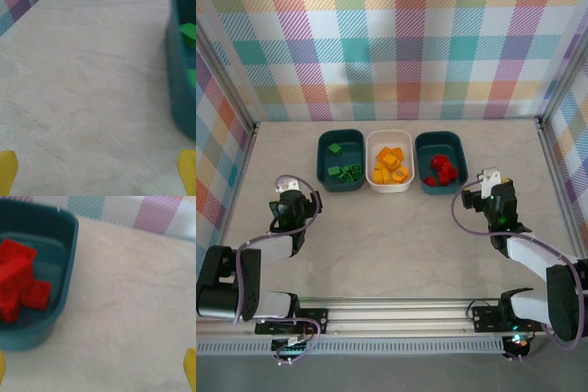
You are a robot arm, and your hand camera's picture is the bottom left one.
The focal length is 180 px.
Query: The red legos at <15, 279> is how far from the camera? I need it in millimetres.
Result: 199
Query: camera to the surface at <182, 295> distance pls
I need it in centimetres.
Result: 32.4
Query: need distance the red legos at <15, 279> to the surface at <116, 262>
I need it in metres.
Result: 0.200
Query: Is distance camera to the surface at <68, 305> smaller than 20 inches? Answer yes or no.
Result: Yes.
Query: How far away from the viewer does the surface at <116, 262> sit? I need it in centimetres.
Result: 34.7
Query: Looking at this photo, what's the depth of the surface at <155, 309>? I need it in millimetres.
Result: 290
